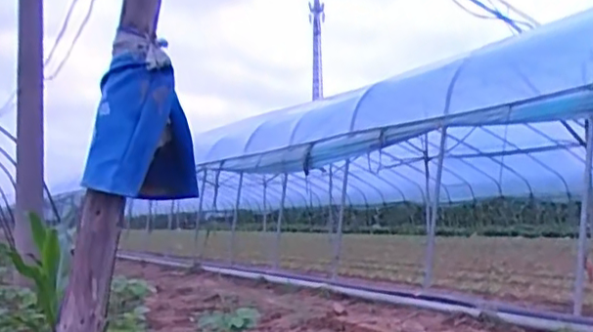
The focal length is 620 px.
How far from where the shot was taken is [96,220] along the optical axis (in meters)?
0.964

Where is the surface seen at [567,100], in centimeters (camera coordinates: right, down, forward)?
(117.7, -28.7, 268.6)

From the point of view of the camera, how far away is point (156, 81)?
0.897 meters

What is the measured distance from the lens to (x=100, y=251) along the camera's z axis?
98.8 cm

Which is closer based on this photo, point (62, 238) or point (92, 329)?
point (92, 329)

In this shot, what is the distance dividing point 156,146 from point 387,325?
195.7 centimetres

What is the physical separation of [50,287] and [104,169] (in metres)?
1.415

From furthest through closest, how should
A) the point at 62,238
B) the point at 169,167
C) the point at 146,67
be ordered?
1. the point at 62,238
2. the point at 169,167
3. the point at 146,67

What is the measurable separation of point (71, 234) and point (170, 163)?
1.261 meters

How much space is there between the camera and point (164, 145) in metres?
0.985

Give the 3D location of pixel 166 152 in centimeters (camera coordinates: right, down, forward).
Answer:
(-21.1, -2.1, 100.2)

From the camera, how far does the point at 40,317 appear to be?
2.446 metres

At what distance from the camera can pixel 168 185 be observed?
1.051 m

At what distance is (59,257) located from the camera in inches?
81.48

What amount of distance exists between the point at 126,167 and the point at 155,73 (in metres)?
0.183

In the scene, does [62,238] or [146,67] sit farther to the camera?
[62,238]

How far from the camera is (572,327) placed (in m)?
2.549

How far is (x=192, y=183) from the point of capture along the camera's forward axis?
1.073 metres

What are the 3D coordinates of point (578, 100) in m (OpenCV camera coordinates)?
(1.238, -0.290, 2.706)

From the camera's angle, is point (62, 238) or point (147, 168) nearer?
point (147, 168)

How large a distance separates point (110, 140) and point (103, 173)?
6.4 centimetres

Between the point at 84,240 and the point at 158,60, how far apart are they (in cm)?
30.5

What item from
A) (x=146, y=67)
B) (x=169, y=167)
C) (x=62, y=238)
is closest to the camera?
(x=146, y=67)
